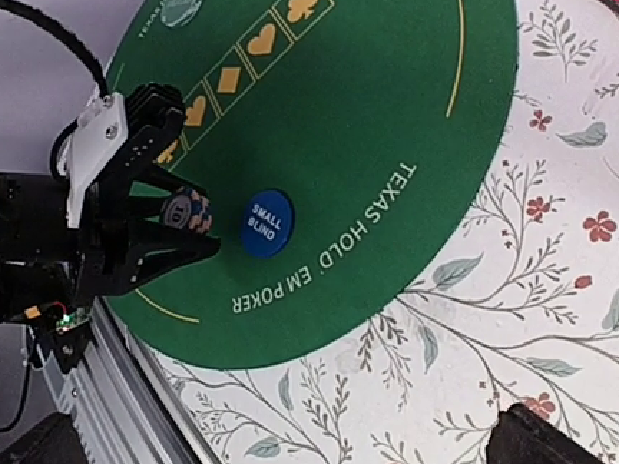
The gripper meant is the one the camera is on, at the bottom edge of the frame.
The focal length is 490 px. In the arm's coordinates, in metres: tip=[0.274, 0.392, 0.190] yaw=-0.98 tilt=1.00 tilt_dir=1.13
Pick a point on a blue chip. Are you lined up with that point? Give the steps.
Blue chip: at (267, 231)
Going straight down, the gripper lands at: (499, 385)
Offset right in the picture ≈ -0.147 m
Offset up in the picture ≈ 0.114 m
Picture right, in the arm's axes = (cos(yaw), sin(yaw)) = (cos(-0.98), sin(-0.98)) = (0.557, -0.830)
Picture up, in the arm's axes = (-sin(yaw), cos(yaw)) = (0.830, 0.557)
Move = offset right × picture right + offset up × picture up = -0.147 × (0.557, -0.830) + 0.114 × (0.830, 0.557) = (0.013, 0.186) m
Target = tip + move = (0.274, 0.392) + (0.013, 0.186) = (0.287, 0.578) m
Distance to move = √(0.013² + 0.186²) = 0.186 m
Lined up (within 0.02 m)? 0.186 ≥ 0.02, so no
